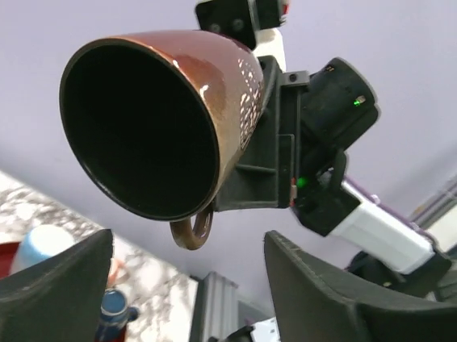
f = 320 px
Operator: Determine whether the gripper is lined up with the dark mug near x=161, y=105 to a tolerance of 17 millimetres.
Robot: No.
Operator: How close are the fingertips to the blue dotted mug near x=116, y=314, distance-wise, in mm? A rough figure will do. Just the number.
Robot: 417
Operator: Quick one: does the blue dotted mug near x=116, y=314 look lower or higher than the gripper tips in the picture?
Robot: Lower.
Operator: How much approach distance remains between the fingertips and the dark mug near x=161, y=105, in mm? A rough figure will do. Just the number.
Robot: 48
